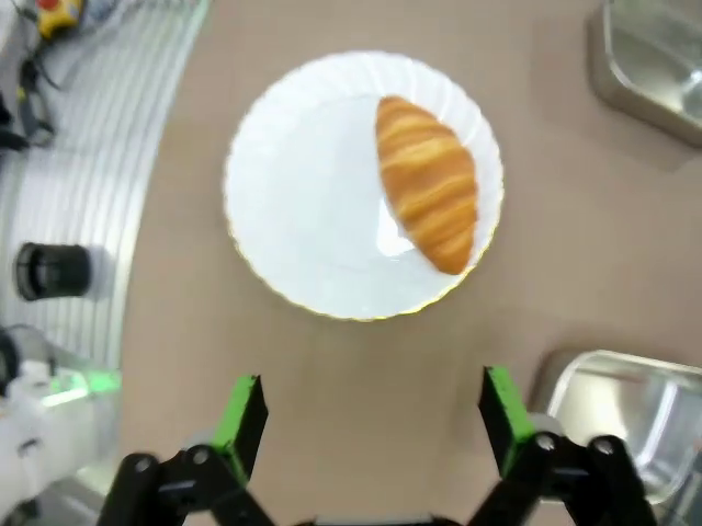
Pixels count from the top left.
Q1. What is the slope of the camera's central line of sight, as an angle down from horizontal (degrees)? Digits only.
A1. 84

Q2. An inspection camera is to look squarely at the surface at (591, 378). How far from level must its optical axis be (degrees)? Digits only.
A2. 88

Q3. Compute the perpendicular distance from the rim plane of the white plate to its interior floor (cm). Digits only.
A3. 1.2

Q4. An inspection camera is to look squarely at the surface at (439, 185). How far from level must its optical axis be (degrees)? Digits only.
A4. 71

